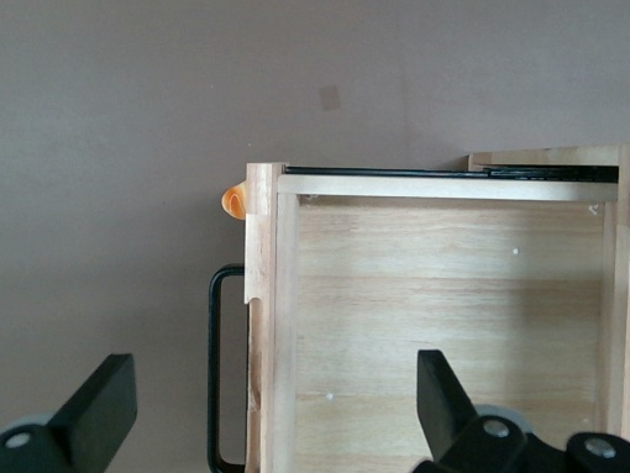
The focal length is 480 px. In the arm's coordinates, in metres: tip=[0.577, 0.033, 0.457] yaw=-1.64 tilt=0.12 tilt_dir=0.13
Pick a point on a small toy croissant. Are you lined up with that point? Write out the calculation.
Small toy croissant: pixel (235, 195)
Where the gripper would land: (298, 238)
Offset right in the picture ≈ -0.086 m
Offset up in the picture ≈ 0.016 m
Picture right, in the arm's axes = (cos(yaw), sin(yaw)) = (cos(-1.64), sin(-1.64)) = (-0.069, -0.998)
Picture up, in the arm's axes = (-sin(yaw), cos(yaw)) = (0.998, -0.069)
Move = offset right · picture right + offset up · picture up = -0.086 · (-0.069, -0.998) + 0.016 · (0.998, -0.069) = (0.022, 0.085) m
Goal = tip + move = (0.577, 0.033) + (0.022, 0.085) = (0.599, 0.118) m
Length of the move = √(0.022² + 0.085²) = 0.088 m
Lined up (within 0.02 m)? 0.088 ≥ 0.02, so no
